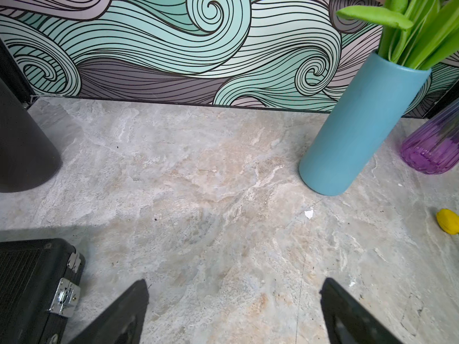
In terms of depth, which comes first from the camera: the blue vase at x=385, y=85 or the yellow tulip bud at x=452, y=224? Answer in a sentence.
From the camera's viewpoint, the closer of the blue vase at x=385, y=85 and the yellow tulip bud at x=452, y=224 is the blue vase.
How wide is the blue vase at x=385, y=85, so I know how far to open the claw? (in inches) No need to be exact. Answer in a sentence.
For the blue vase at x=385, y=85, the width is 3 in.
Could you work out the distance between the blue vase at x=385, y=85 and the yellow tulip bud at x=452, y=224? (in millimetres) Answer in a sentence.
Measured point to point, the blue vase at x=385, y=85 and the yellow tulip bud at x=452, y=224 are 303 mm apart.
